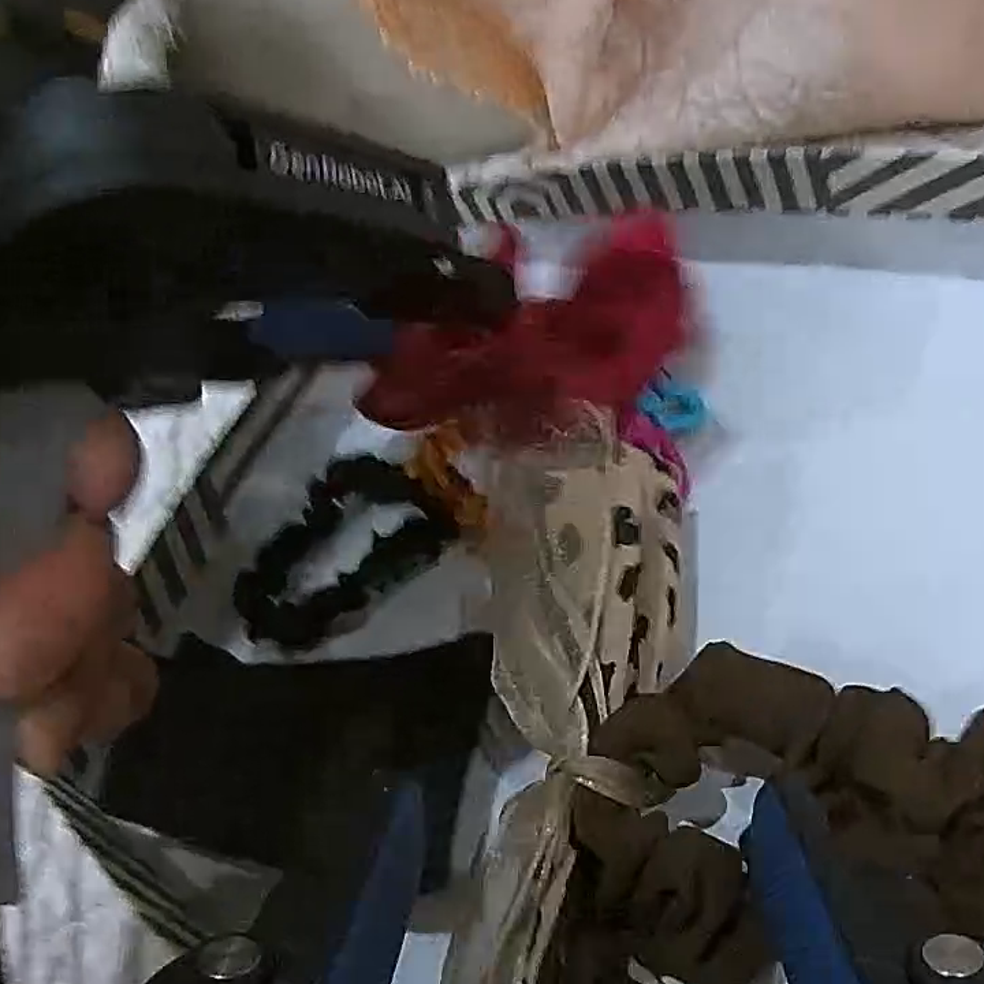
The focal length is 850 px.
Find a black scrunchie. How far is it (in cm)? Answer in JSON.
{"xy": [297, 625], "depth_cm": 21.5}
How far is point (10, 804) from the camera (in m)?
0.106
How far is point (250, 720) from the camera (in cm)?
17.6
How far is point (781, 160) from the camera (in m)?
0.194
